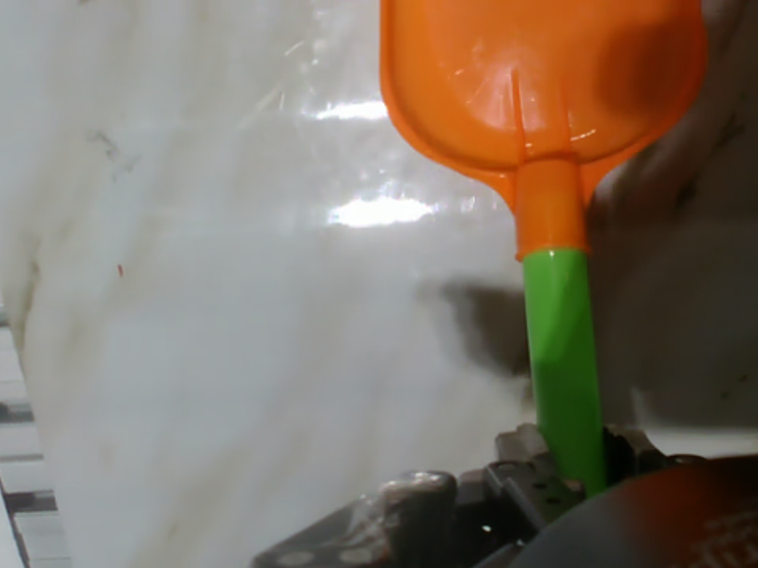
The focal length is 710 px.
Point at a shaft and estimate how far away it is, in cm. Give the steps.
Position in the image: (565, 364)
Edges: (532, 375), (595, 369)
Span in pixels = √((595 − 532)² + (375 − 369)²) = 63 px
True span ≈ 1.6 cm
Distance from the camera = focal length × true span ÷ span in pixels = 710 × 1.6 ÷ 63 = 18.0 cm
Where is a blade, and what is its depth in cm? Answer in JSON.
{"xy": [543, 79], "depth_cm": 19.2}
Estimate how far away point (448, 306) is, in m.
0.299
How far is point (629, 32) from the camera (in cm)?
18.7
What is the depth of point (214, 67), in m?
0.279
